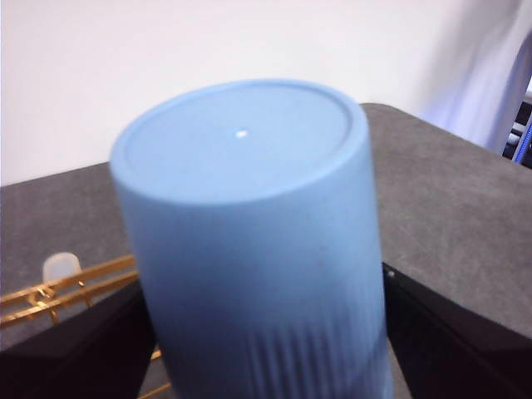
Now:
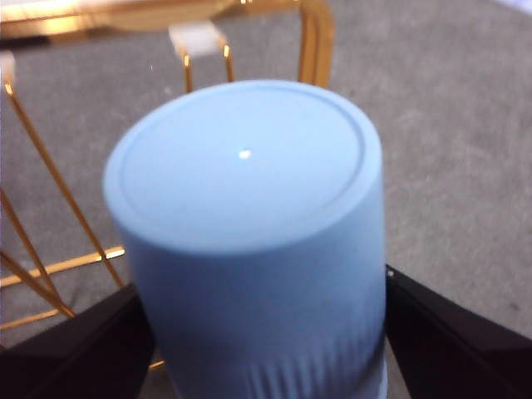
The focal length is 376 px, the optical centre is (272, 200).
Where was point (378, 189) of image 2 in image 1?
moved
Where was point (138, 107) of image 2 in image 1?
hidden
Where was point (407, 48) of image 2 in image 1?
hidden
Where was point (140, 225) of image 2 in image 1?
moved
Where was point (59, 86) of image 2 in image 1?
[78, 219]
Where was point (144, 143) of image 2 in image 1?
moved
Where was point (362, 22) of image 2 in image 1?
hidden
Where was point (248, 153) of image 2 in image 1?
moved
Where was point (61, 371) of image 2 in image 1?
on the gripper
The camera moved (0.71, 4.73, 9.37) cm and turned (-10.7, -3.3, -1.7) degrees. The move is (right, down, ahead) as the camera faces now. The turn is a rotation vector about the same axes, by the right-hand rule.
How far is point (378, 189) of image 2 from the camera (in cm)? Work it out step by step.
In image 1: it moved, so can't triangulate
Depth ≈ 8.1 cm
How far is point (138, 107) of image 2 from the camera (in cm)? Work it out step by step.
In image 1: hidden, so can't triangulate
Depth ≈ 38.3 cm
